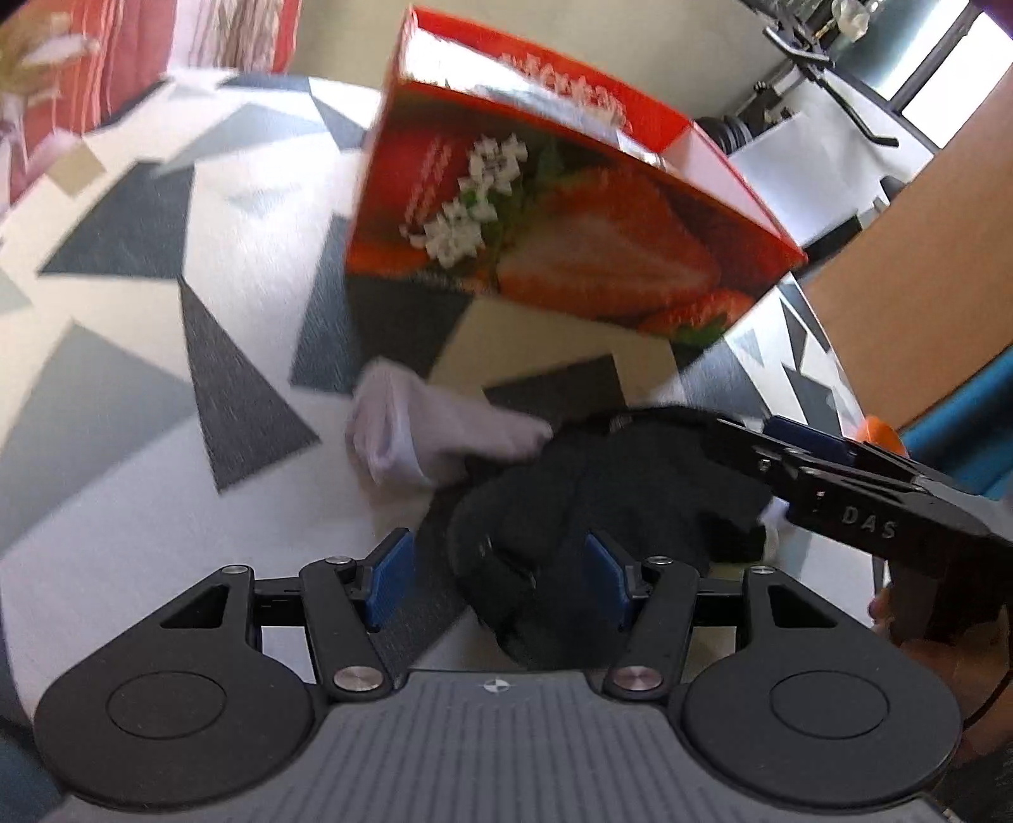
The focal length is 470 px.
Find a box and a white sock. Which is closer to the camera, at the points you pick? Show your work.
Box: pixel (558, 222), depth ≈ 25.0 cm
White sock: pixel (431, 431), depth ≈ 21.1 cm
Depths: 21.1 < 25.0
Answer: white sock
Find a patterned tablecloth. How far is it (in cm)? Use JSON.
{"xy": [127, 393], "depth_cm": 17.6}
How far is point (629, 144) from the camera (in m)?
0.33
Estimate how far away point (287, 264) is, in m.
0.25
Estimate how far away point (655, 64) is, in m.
1.26
